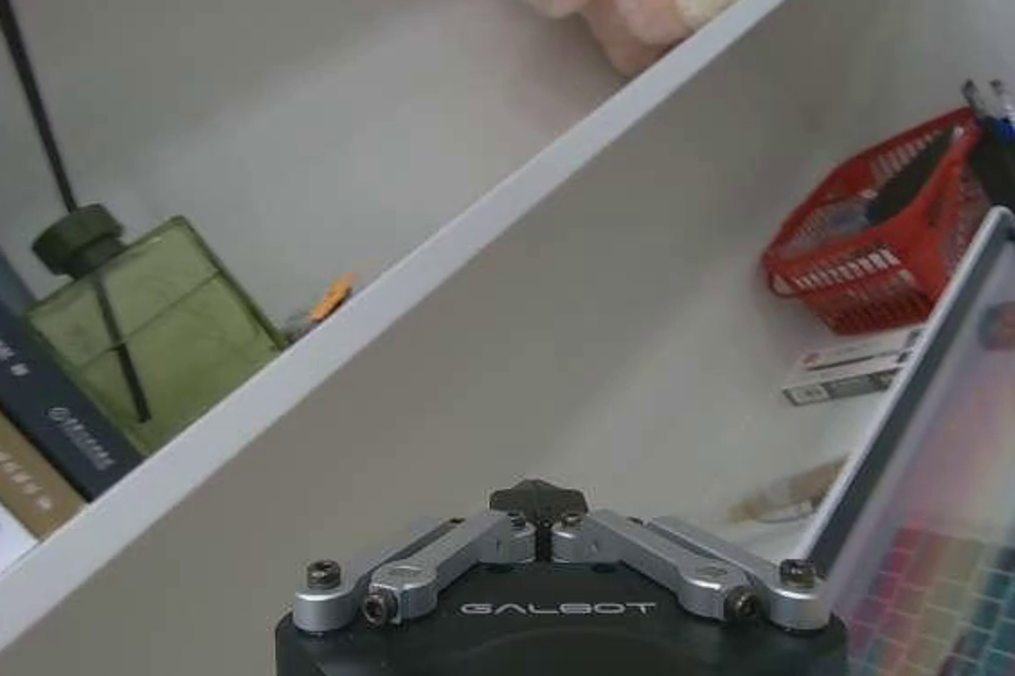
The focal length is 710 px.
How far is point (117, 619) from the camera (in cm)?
42.0
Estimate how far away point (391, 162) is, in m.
0.572
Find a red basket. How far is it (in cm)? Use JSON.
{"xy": [875, 279], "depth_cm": 65.0}
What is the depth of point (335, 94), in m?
0.558
